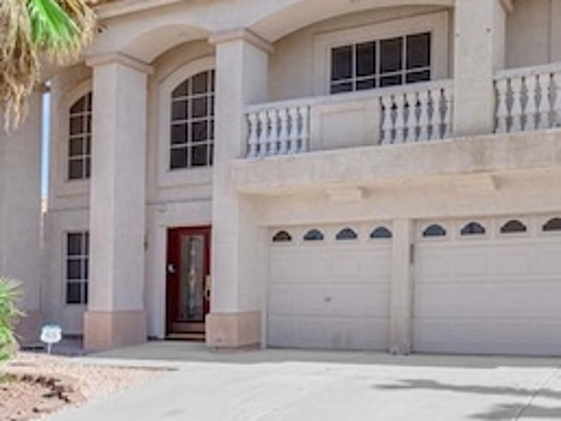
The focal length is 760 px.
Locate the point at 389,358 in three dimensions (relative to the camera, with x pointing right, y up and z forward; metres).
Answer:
(1.66, -2.22, 11.53)

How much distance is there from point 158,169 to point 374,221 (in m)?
5.09

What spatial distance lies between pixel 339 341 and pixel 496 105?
15.9 ft

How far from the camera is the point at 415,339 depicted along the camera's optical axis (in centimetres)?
1217

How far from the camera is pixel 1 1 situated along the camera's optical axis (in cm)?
1148

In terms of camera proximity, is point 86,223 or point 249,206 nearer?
point 249,206

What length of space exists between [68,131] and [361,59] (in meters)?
7.36

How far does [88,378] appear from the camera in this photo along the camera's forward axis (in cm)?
1102

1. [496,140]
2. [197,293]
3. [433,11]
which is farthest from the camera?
[197,293]

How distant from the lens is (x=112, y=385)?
10.5m

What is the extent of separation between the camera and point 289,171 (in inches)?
491

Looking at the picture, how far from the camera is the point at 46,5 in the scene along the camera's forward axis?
12361 mm

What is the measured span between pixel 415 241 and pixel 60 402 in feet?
18.3

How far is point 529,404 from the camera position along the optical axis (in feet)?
25.5

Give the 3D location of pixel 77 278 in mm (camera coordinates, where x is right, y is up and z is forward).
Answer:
(-4145, -1367, 17359)

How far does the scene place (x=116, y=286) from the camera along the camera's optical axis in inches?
577

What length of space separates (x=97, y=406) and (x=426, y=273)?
17.4 feet

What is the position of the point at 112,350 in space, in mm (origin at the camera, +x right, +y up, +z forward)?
(-2823, -2392, 14382)

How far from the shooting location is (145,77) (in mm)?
15256

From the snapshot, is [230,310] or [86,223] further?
[86,223]

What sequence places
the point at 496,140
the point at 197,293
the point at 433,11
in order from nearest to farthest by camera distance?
the point at 496,140 < the point at 433,11 < the point at 197,293

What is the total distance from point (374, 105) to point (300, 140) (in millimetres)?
1454

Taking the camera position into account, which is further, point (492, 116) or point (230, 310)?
point (230, 310)
